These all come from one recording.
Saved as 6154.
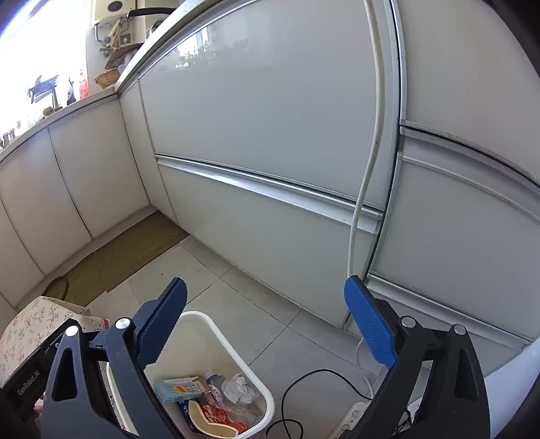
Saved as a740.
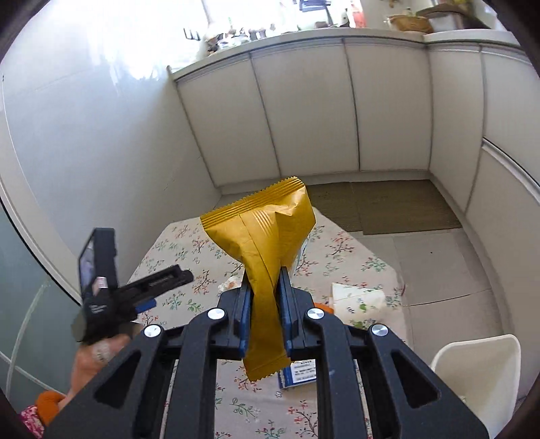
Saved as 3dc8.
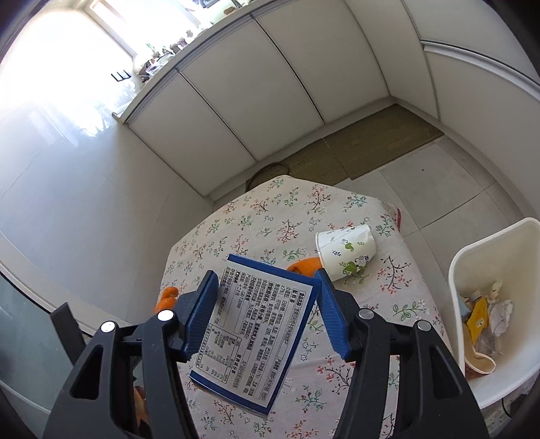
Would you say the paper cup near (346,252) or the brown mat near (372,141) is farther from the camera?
The brown mat is further away.
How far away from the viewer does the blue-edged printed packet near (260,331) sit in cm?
It's roughly 9.1 centimeters from the lens.
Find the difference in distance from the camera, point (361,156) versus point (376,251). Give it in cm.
Approximately 49.7 centimeters.
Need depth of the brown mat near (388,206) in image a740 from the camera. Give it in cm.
That's 80.9 centimeters.
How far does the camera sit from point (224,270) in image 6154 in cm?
Its depth is about 73.0 centimeters.
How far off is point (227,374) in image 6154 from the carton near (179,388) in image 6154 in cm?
It's about 13.2 centimeters.
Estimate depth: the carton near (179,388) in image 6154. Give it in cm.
About 30.3 centimeters from the camera.
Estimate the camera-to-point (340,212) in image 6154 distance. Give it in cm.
Roughly 27.5 centimeters from the viewpoint.
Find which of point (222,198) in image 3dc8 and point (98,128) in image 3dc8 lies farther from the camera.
That's point (222,198) in image 3dc8.
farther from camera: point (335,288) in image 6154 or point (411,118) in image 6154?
That's point (335,288) in image 6154.
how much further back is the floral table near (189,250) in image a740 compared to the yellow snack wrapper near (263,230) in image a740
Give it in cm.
I'd say 36.8 centimeters.
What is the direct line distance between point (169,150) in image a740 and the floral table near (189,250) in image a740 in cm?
56.6 centimeters or so.
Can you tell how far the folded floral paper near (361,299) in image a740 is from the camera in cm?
Maybe 25.9 centimeters.
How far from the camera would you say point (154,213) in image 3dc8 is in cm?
83.2 centimeters from the camera.
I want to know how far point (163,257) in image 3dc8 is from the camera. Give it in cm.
About 78.4 centimeters from the camera.
